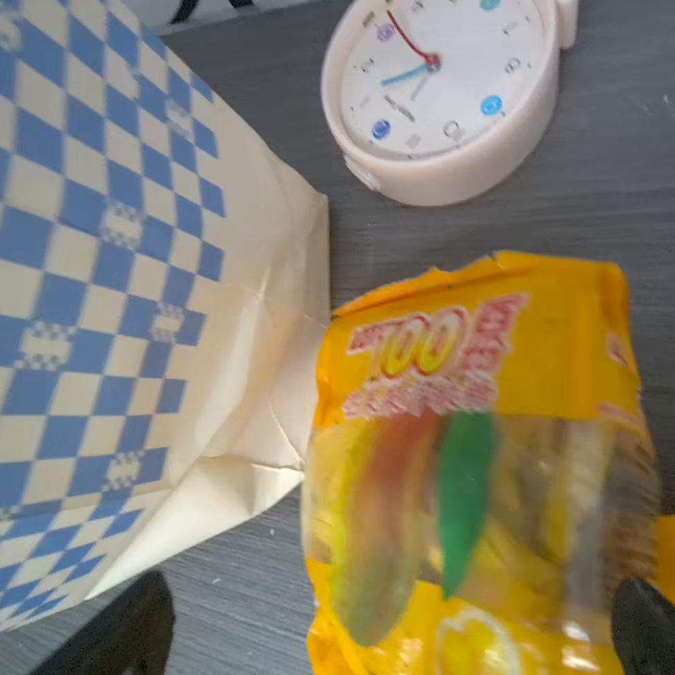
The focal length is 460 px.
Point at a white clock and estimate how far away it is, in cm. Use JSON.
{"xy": [440, 63], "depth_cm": 24.1}
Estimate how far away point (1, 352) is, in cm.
11.1
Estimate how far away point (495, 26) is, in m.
0.234
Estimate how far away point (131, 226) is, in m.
0.136
